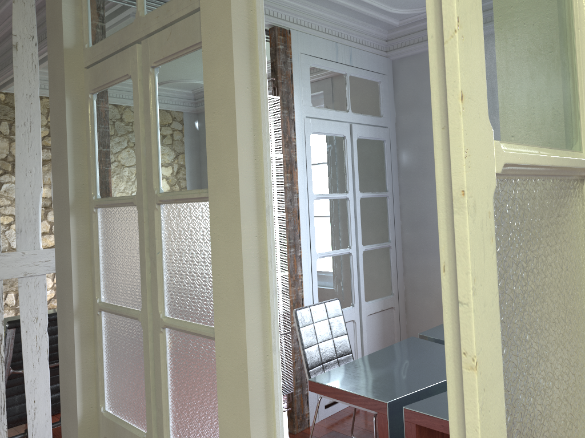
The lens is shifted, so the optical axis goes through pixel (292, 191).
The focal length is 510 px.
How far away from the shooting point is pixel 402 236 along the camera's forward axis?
4448 mm

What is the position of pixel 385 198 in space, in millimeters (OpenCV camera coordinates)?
(800, 64, 4332)

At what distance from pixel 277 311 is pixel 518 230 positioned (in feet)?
2.97

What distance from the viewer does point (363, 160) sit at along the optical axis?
13.6 ft

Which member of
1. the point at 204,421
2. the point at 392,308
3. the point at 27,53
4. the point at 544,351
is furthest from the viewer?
the point at 392,308

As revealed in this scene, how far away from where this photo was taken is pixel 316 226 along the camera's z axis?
369cm

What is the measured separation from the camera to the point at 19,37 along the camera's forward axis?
239cm

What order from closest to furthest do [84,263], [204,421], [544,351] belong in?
[544,351]
[204,421]
[84,263]

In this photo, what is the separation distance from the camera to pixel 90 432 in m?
2.11

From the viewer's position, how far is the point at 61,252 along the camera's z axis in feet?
7.10

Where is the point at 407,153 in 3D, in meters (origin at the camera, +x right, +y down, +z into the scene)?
(1.00, -0.33, 4.40)

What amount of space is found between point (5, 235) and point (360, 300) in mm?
3457

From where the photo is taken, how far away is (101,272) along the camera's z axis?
2107 mm

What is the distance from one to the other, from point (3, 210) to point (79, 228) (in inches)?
132

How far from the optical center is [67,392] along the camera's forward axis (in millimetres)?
2140

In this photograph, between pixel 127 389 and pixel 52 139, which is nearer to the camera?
pixel 127 389

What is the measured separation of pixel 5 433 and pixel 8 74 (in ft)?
10.6

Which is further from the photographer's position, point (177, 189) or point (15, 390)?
point (15, 390)

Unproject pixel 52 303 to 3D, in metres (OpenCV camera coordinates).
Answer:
(-2.45, 1.15, 5.17)

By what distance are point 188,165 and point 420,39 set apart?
3151 millimetres

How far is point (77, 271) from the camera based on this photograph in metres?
2.10

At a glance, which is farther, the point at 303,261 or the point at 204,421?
the point at 303,261

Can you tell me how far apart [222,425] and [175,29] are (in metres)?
1.22
